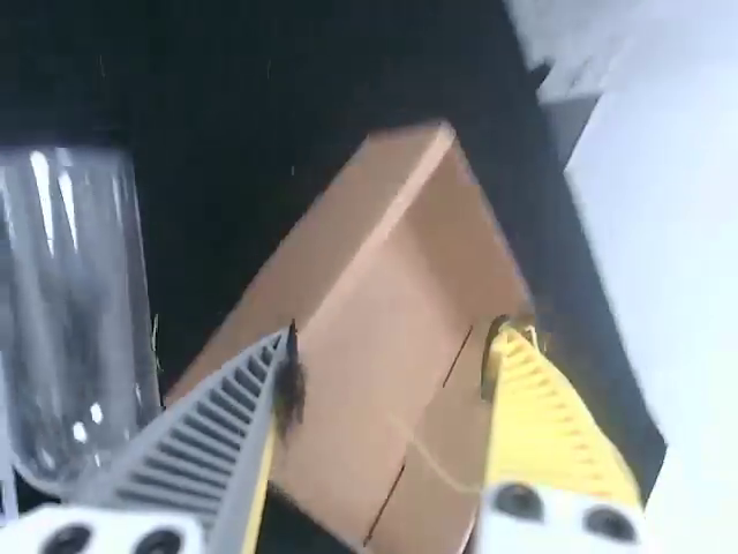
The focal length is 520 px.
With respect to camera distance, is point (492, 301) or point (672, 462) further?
point (672, 462)

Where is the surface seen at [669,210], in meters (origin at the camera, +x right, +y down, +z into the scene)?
(0.500, -0.096, 0.843)

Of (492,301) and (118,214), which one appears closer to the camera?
(118,214)

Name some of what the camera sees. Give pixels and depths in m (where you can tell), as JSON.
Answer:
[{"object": "clear bottle", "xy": [69, 323]}, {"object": "box", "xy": [381, 336], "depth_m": 0.281}]

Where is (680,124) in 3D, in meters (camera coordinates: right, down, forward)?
(0.570, -0.258, 0.924)

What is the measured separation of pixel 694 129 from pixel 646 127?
8.8 centimetres

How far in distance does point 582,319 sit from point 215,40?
1.248ft

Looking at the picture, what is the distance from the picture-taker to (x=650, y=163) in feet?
3.03

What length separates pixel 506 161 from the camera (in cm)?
37.3

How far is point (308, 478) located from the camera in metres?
0.25

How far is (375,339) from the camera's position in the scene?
278 millimetres

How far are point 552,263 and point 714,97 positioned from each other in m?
0.73

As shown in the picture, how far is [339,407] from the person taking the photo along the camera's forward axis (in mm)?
261

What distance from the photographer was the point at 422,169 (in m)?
0.21

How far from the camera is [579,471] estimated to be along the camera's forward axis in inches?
3.31

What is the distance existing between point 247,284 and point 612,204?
2.853 feet

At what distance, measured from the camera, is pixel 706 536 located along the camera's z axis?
585 mm

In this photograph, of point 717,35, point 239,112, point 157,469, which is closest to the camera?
point 157,469
